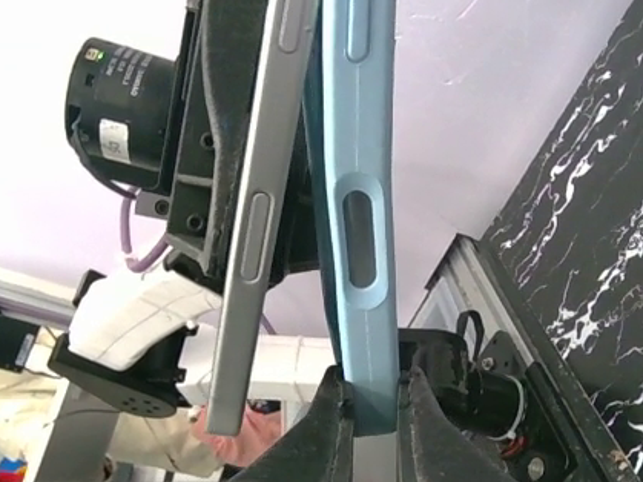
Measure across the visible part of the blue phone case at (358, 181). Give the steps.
Real size ≈ 1.2 cm
Edges: (327, 181), (390, 181)
Apparent size = 390 - 327 = 63 px
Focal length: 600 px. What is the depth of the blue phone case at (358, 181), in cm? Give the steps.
Distance from the camera = focal length · real size / apparent size = 600 · 1.2 / 63 = 11.4 cm
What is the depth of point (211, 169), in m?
0.218
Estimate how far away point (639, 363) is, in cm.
47.9
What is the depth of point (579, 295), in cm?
57.4
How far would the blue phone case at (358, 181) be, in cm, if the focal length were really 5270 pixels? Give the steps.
Distance from the camera = focal length · real size / apparent size = 5270 · 1.2 / 63 = 100.4 cm
